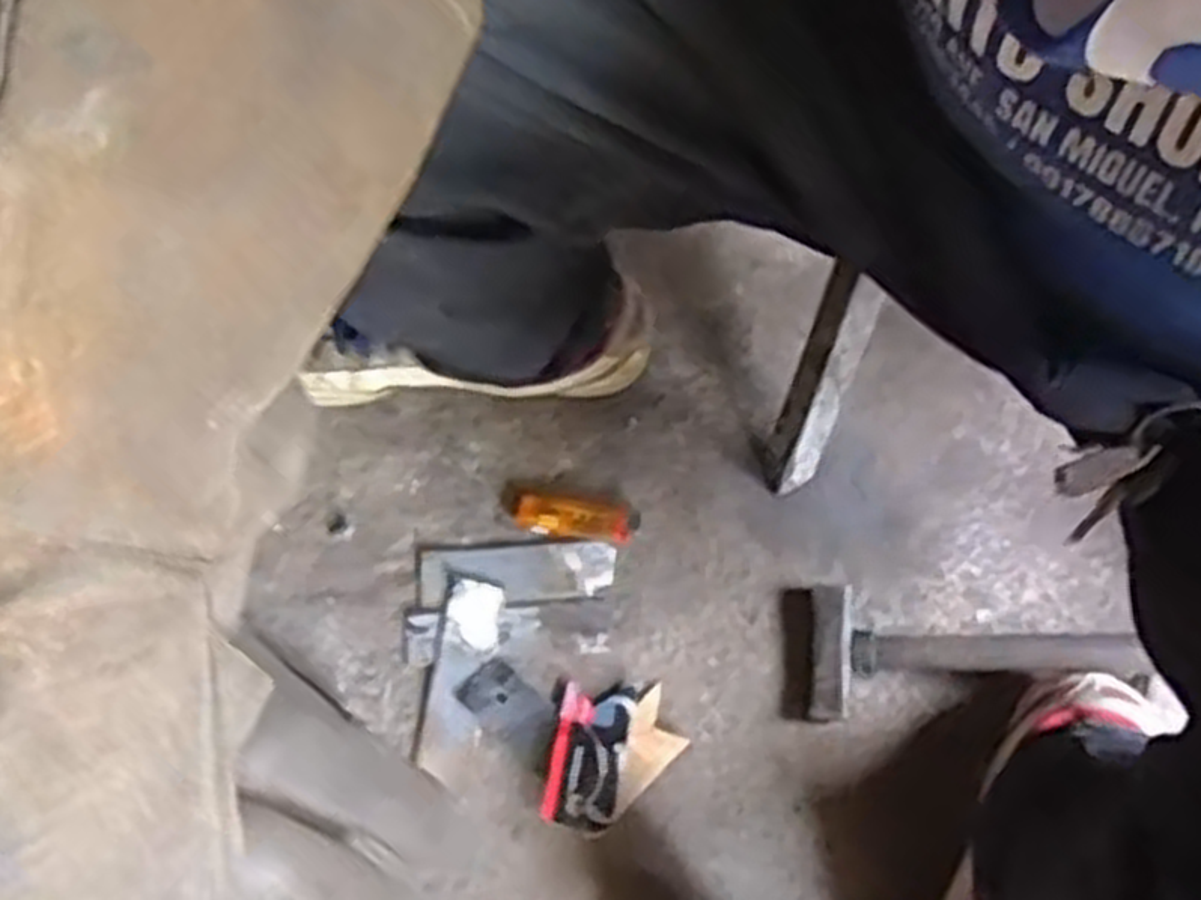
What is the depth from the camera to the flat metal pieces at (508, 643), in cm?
75.6
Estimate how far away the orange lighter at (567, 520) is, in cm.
77.5
